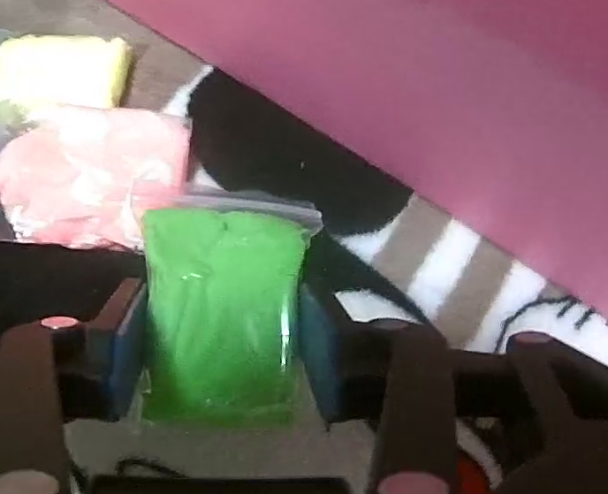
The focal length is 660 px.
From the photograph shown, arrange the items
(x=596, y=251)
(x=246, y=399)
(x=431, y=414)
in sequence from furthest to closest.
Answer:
(x=596, y=251)
(x=246, y=399)
(x=431, y=414)

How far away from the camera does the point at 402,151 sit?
18.5cm

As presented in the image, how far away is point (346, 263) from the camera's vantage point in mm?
189

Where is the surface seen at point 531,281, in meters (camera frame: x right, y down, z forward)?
(0.068, 0.012, 0.189)

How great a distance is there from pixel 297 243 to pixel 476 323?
0.069 m

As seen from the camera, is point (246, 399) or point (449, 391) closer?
point (449, 391)

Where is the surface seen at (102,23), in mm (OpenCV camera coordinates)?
(-72, -80, 220)

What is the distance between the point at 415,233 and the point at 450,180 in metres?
0.020

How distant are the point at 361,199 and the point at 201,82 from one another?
0.067 metres

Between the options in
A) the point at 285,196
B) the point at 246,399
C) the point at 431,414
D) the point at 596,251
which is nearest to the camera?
the point at 431,414

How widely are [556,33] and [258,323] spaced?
0.083m

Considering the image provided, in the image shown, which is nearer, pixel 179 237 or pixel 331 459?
pixel 179 237

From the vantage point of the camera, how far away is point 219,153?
20.0cm

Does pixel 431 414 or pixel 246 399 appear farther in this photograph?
pixel 246 399

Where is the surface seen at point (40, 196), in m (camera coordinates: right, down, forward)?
(-0.074, -0.013, 0.175)

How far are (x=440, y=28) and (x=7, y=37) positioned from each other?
6.25 inches

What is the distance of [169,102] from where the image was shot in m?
0.207

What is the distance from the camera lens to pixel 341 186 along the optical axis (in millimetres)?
198

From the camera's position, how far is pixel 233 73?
0.209 metres

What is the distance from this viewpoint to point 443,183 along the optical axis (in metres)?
0.185

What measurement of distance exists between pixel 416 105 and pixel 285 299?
2.49 inches

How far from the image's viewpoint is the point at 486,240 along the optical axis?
0.194 meters

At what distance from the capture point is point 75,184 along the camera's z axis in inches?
6.98
